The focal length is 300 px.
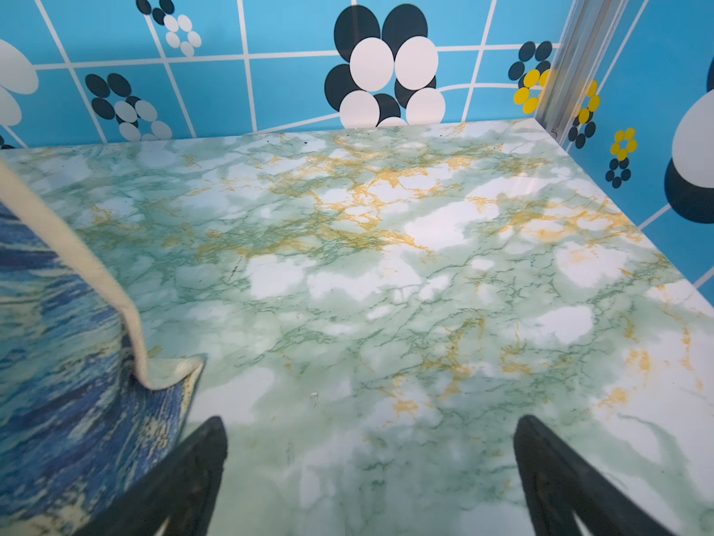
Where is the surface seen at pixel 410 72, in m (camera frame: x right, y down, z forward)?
(0.070, -0.238, 0.385)

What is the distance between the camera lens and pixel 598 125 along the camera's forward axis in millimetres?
363

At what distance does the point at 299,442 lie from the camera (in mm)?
162

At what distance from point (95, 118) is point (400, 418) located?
49.5cm

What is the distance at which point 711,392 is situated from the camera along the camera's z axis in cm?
17.1

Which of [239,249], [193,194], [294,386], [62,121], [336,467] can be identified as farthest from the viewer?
[62,121]

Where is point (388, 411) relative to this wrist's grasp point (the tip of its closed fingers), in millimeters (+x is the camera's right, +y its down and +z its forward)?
(15, 27, 74)

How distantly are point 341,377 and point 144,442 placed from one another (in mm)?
105

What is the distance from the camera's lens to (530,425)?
8.5 cm

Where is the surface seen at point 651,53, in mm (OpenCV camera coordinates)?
(301, -205, 294)

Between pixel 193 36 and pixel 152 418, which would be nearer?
pixel 152 418

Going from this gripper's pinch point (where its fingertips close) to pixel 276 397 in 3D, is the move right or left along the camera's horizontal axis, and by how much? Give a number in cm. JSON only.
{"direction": "left", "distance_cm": 5.0}

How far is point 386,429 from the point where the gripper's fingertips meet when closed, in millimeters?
77

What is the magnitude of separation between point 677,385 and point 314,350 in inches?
8.61

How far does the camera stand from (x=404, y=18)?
34.6 cm

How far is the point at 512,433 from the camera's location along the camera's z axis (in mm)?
162

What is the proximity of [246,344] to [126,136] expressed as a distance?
1.239 ft

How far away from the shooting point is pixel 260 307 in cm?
21.5

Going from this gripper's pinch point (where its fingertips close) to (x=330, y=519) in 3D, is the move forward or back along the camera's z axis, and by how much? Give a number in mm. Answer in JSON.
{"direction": "forward", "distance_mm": 46}

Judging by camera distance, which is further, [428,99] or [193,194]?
[428,99]

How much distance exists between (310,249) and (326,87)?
0.809ft

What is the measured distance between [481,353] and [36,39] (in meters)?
0.538

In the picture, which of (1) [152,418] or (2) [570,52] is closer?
(1) [152,418]

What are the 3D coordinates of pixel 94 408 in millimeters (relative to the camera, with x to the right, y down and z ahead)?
(-114, 57, 134)

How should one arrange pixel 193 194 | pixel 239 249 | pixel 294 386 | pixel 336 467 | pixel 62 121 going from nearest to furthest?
pixel 336 467 < pixel 294 386 < pixel 239 249 < pixel 193 194 < pixel 62 121

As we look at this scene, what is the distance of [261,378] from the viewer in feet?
0.603

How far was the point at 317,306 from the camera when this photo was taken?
0.215 meters
